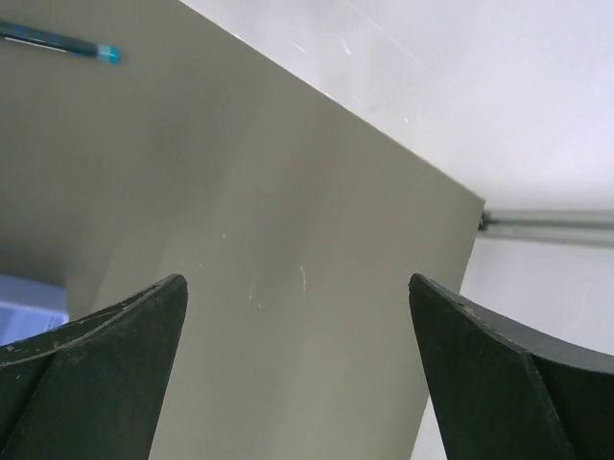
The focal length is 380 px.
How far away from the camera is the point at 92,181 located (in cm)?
25.1

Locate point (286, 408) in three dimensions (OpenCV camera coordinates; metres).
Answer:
(-0.018, 0.158, 0.336)

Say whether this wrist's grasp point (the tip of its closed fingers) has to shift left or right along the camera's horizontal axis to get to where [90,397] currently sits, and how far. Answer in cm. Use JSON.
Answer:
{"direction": "left", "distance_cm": 4.4}

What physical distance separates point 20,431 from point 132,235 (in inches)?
8.59

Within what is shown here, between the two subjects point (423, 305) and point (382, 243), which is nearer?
point (423, 305)

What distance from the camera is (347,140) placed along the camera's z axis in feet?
1.146

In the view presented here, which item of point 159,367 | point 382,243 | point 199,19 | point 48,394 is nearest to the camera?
point 48,394

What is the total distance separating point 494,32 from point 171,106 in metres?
0.213

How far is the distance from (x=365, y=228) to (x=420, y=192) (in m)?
0.083

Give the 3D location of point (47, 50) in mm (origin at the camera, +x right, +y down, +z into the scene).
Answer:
(-163, -115, 233)

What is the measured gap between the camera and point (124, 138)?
0.847 ft

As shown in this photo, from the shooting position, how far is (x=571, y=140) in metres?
0.279

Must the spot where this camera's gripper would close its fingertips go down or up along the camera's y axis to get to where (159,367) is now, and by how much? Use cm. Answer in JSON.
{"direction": "down", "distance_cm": 2.3}

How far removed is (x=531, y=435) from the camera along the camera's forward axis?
7.1cm

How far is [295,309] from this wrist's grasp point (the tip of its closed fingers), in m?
0.191

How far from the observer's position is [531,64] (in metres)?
0.219

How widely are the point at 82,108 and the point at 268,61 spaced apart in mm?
143

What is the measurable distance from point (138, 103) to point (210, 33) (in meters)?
0.078

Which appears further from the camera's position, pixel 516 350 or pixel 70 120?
pixel 70 120

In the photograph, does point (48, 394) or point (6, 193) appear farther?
point (6, 193)

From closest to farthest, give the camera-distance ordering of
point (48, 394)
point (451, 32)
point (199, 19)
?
1. point (48, 394)
2. point (451, 32)
3. point (199, 19)

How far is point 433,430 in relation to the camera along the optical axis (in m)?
0.468

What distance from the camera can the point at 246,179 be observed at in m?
0.304

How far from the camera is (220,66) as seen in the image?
0.287 meters

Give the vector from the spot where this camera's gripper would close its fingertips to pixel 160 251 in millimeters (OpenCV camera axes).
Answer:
(-103, -7, 126)

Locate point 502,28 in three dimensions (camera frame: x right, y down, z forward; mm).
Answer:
(105, -111, 200)
